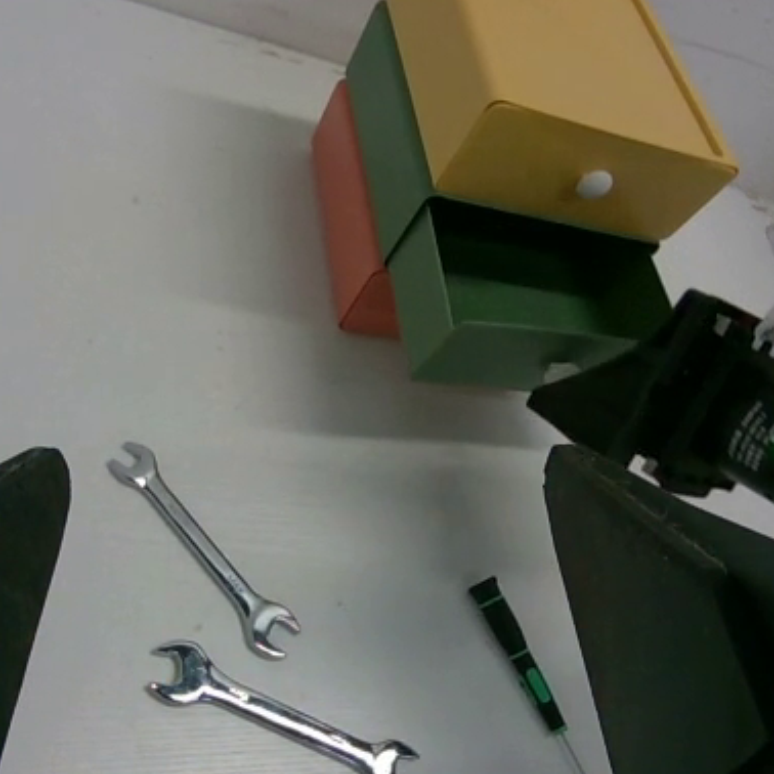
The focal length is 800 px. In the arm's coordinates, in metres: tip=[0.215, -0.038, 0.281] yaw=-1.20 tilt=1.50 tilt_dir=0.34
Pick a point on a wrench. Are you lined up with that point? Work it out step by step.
Wrench: pixel (199, 684)
Spot straight below the gripper: (82, 738)
Offset right in the picture: about 0.053 m
Offset up in the picture: about 0.029 m
Picture right, in the arm's axes = (cos(yaw), sin(yaw)) = (cos(-1.20), sin(-1.20)) = (0.362, -0.932)
Picture up, in the arm's axes = (-sin(yaw), cos(yaw)) = (0.932, 0.362)
Move = offset right * picture right + offset up * picture up = 0.053 * (0.362, -0.932) + 0.029 * (0.932, 0.362) = (0.046, -0.039) m
New position = tip + move = (0.215, -0.038) + (0.046, -0.039) = (0.261, -0.077) m
Length of the move = sqrt(0.046^2 + (-0.039)^2) = 0.060 m
Lined up (within 0.02 m)? 0.060 >= 0.02, so no
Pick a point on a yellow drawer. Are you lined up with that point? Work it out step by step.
Yellow drawer: pixel (545, 76)
Spot straight below the gripper: (82, 738)
Offset right in the picture: about 0.170 m
Offset up in the picture: about 0.322 m
Picture right, in the arm's axes = (cos(yaw), sin(yaw)) = (cos(-1.20), sin(-1.20)) = (0.362, -0.932)
Picture up, in the arm's axes = (-sin(yaw), cos(yaw)) = (0.932, 0.362)
Move = offset right * picture right + offset up * picture up = 0.170 * (0.362, -0.932) + 0.322 * (0.932, 0.362) = (0.362, -0.042) m
New position = tip + move = (0.215, -0.038) + (0.362, -0.042) = (0.577, -0.080) m
Length of the move = sqrt(0.362^2 + (-0.042)^2) = 0.364 m
Lined up (within 0.02 m)? 0.364 >= 0.02, so no
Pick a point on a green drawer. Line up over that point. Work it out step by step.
Green drawer: pixel (504, 295)
Spot straight below the gripper: (82, 738)
Offset right in the picture: about 0.230 m
Offset up in the picture: about 0.294 m
Picture right, in the arm's axes = (cos(yaw), sin(yaw)) = (cos(-1.20), sin(-1.20)) = (0.362, -0.932)
Picture up, in the arm's axes = (-sin(yaw), cos(yaw)) = (0.932, 0.362)
Move = offset right * picture right + offset up * picture up = 0.230 * (0.362, -0.932) + 0.294 * (0.932, 0.362) = (0.357, -0.108) m
New position = tip + move = (0.215, -0.038) + (0.357, -0.108) = (0.572, -0.146) m
Length of the move = sqrt(0.357^2 + (-0.108)^2) = 0.373 m
Lined up to begin with (within 0.02 m)? 0.373 >= 0.02, so no
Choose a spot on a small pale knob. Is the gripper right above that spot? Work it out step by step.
Small pale knob: pixel (596, 183)
Spot straight below the gripper: (82, 738)
Offset right in the picture: about 0.225 m
Offset up in the picture: about 0.294 m
Picture right, in the arm's axes = (cos(yaw), sin(yaw)) = (cos(-1.20), sin(-1.20)) = (0.362, -0.932)
Picture up, in the arm's axes = (-sin(yaw), cos(yaw)) = (0.932, 0.362)
Move = offset right * picture right + offset up * picture up = 0.225 * (0.362, -0.932) + 0.294 * (0.932, 0.362) = (0.355, -0.103) m
New position = tip + move = (0.215, -0.038) + (0.355, -0.103) = (0.570, -0.141) m
Length of the move = sqrt(0.355^2 + (-0.103)^2) = 0.370 m
Lined up (within 0.02 m)? 0.370 >= 0.02, so no
